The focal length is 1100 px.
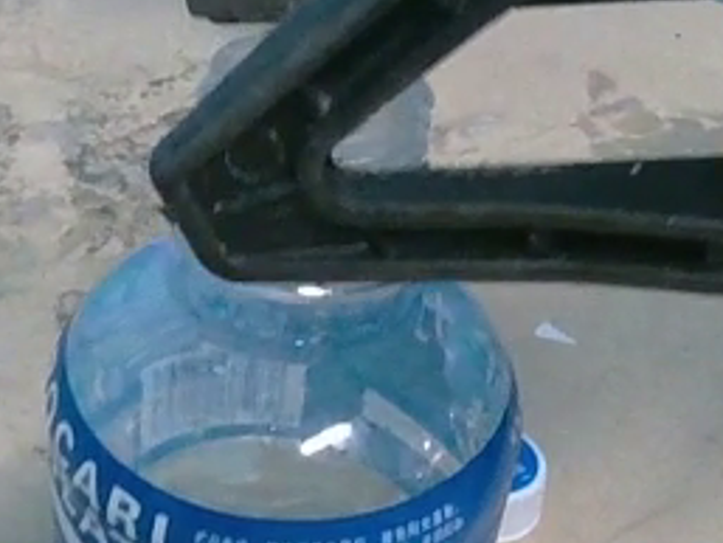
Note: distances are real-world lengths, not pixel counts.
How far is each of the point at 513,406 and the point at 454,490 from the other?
0.02 meters

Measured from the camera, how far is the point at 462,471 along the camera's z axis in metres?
0.14

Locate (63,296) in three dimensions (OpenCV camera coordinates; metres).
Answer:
(-0.094, 0.008, 0.346)

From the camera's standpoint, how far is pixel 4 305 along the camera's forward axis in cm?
33.9

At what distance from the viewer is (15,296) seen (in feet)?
1.13

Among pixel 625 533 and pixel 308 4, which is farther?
pixel 625 533

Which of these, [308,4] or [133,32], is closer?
[308,4]

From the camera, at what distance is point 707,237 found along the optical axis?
0.10m

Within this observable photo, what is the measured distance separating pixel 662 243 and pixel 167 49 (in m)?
0.44

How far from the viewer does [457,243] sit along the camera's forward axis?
0.329ft

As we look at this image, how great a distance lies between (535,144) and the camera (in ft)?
1.50

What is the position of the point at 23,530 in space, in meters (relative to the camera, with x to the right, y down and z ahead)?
(-0.082, 0.063, 0.267)

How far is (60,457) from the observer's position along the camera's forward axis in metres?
0.14

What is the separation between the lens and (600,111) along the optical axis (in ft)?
1.61

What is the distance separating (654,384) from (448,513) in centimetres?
21.4

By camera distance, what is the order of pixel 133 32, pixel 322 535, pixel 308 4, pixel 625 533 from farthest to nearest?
pixel 133 32 > pixel 625 533 > pixel 322 535 > pixel 308 4

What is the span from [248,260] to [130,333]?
4.3 centimetres

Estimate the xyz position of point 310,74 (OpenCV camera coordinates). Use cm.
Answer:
(-0.4, -1.6, 8.9)

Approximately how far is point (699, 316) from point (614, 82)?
18.3cm

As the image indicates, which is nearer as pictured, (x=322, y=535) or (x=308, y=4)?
(x=308, y=4)

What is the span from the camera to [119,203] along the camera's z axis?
39.3cm

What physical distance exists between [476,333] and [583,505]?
0.16 m

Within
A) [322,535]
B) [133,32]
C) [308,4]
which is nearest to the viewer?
[308,4]
